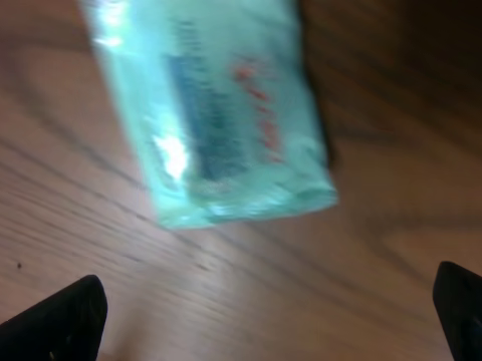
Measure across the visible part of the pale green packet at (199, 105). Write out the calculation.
Actual span ~ 7.7 cm
Opposite edges: (122, 122), (306, 82)
Apparent span = sqrt((306 - 122)**2 + (122 - 82)**2) = 188 px
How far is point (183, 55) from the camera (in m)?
0.122
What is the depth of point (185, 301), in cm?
18.4
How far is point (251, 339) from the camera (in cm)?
19.0
